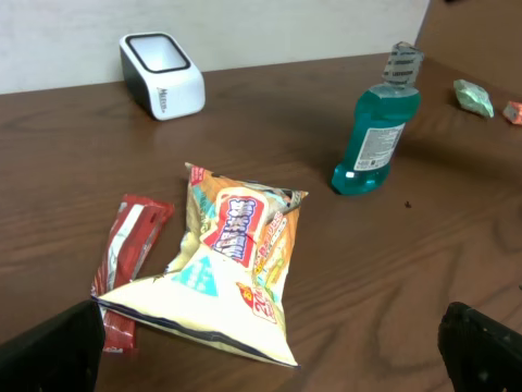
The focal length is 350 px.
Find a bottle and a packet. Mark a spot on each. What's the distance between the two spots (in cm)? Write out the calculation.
Bottle: at (388, 103), depth ≈ 35.9 cm
Packet: at (212, 301), depth ≈ 24.1 cm
Difference across the image ≈ 23.1 cm
Depth difference = 35.9 - 24.1 = 11.8 cm
Straight-line distance = sqrt(difference across the image^2 + depth difference^2) = sqrt(23.1^2 + 11.8^2) = 25.9 cm
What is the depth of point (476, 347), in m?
0.08
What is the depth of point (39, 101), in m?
0.52
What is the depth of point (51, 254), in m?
0.31
